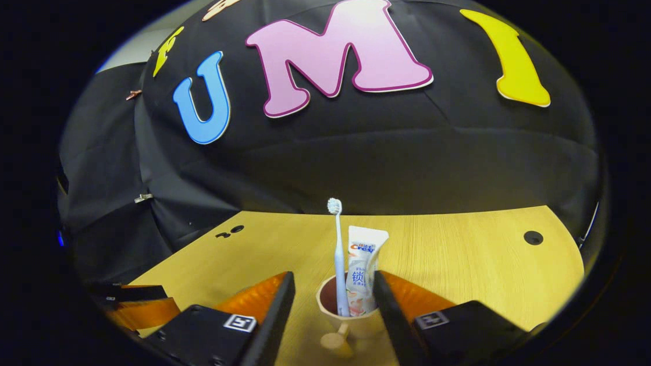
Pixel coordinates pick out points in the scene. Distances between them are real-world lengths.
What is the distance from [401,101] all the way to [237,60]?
426 mm

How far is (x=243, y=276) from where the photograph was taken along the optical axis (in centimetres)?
34.8

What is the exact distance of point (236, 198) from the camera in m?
0.69

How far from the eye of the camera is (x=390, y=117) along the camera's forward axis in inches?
13.09

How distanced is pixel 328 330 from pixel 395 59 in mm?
526

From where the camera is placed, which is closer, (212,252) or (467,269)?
(467,269)

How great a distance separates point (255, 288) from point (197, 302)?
0.34 meters

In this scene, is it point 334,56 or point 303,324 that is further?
point 334,56

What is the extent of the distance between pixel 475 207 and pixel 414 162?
0.22 m

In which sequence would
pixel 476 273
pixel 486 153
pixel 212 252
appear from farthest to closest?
pixel 212 252 > pixel 486 153 > pixel 476 273

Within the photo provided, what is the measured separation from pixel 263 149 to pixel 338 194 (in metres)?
0.24

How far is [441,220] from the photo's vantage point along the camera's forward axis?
1.277ft

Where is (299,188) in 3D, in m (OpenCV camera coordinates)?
(-0.075, 0.019, 0.536)

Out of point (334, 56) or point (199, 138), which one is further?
point (199, 138)

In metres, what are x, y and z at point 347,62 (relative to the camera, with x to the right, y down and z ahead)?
(0.040, -0.270, 0.298)

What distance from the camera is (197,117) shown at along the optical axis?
1.599 feet

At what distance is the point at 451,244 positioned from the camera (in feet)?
0.99

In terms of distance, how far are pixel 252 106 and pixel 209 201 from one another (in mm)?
581

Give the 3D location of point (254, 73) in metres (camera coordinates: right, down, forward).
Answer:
(-0.173, -0.306, 0.361)

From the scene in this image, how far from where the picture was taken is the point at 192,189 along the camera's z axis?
2.399 feet

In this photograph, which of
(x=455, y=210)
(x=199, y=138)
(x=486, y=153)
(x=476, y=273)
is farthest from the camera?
(x=199, y=138)

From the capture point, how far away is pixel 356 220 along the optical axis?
0.51 metres

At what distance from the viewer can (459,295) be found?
0.18 meters
